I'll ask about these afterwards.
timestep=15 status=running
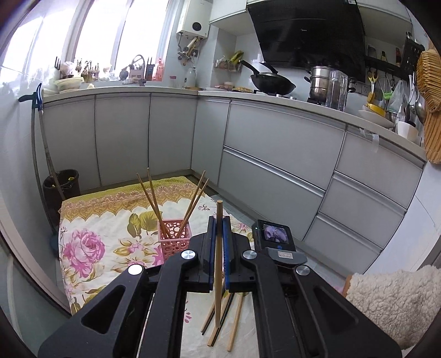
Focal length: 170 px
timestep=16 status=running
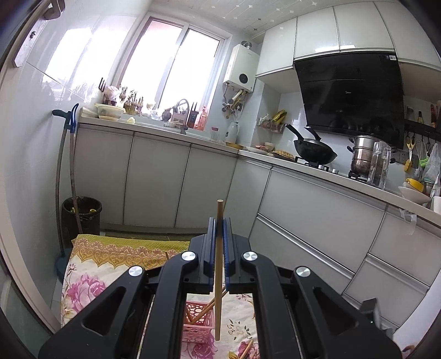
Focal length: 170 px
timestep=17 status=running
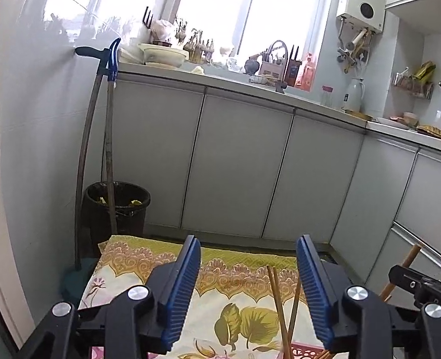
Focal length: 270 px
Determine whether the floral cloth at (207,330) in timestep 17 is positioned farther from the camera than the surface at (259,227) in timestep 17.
no
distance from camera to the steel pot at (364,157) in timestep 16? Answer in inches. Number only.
26.3
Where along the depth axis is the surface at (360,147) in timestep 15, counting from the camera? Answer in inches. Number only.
20.4
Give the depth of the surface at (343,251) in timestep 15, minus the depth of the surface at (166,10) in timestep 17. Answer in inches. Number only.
-34.0
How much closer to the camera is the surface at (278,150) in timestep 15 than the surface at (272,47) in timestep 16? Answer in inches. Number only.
16.7
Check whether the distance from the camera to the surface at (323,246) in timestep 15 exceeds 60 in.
no
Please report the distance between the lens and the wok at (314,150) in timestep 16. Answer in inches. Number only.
37.9
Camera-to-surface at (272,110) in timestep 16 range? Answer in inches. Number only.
66.3
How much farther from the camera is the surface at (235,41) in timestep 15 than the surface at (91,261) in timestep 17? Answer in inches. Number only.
23.2
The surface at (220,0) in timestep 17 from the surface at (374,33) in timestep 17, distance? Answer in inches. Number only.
43.5
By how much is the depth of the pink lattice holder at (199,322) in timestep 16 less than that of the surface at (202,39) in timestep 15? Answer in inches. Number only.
43.2
